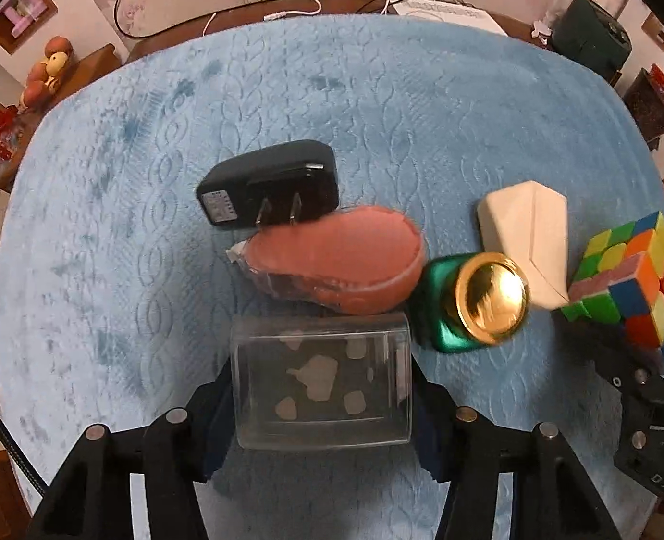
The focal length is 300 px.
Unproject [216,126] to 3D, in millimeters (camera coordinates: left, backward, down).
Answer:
(67, -150, -86)

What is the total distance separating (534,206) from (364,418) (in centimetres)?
11.6

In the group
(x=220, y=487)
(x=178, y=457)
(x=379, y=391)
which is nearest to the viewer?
(x=178, y=457)

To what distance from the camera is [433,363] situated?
0.400 feet

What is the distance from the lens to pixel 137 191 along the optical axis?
144 mm

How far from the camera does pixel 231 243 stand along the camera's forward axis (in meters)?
0.135

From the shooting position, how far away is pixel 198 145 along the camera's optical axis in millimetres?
148

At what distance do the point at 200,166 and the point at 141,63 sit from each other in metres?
0.162

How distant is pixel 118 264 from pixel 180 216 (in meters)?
0.048

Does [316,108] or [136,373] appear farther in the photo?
[316,108]

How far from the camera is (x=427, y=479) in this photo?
110 mm

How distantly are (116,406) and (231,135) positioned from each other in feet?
0.550

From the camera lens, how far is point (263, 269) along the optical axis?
10.8 centimetres

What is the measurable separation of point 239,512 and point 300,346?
0.106 meters

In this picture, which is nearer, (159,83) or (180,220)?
(180,220)

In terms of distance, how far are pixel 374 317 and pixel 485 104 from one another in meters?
0.158

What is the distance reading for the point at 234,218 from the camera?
12.0cm

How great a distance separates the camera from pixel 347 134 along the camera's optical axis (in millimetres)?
145

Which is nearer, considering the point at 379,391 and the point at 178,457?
the point at 178,457

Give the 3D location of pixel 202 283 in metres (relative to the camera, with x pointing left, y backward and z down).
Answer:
(0.062, -0.132, 0.006)

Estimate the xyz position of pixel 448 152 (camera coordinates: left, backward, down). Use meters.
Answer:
(-0.064, -0.142, -0.064)

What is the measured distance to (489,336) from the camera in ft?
0.269

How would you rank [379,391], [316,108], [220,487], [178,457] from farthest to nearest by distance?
[316,108] → [220,487] → [379,391] → [178,457]
